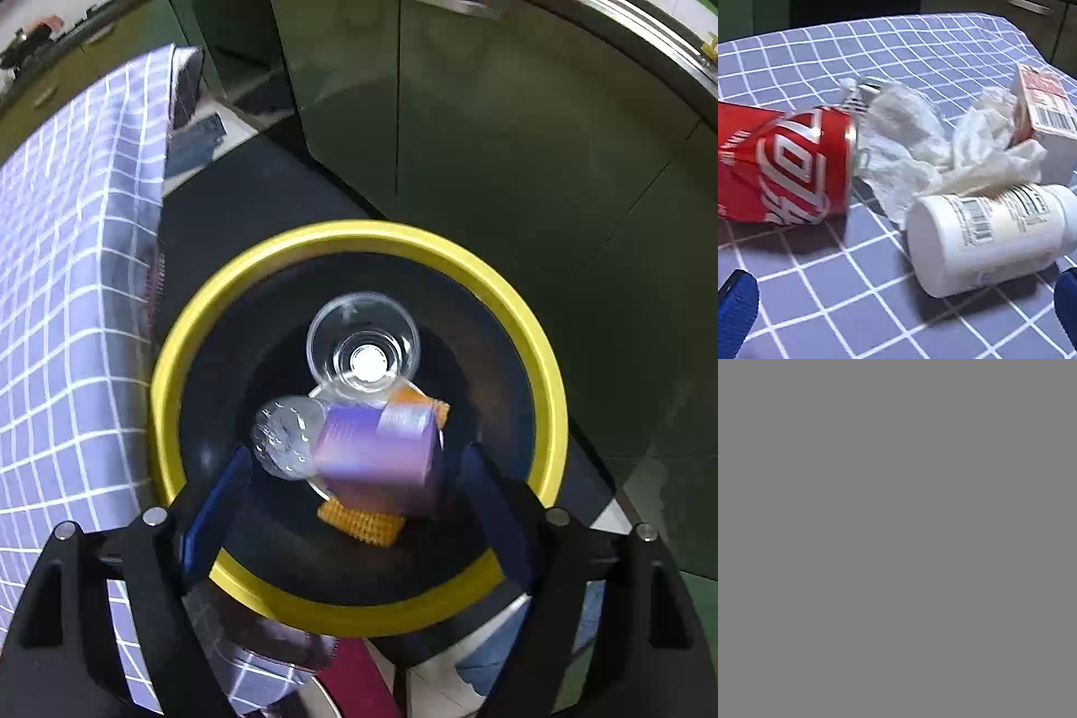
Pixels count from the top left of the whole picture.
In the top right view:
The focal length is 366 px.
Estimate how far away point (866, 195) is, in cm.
22.0
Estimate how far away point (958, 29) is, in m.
0.451
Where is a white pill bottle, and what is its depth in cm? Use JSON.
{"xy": [994, 237], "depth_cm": 15.1}
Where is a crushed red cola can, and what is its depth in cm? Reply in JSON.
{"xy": [751, 163], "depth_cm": 15.5}
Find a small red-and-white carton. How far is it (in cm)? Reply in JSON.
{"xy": [1047, 115], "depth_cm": 21.8}
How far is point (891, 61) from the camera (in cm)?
36.8
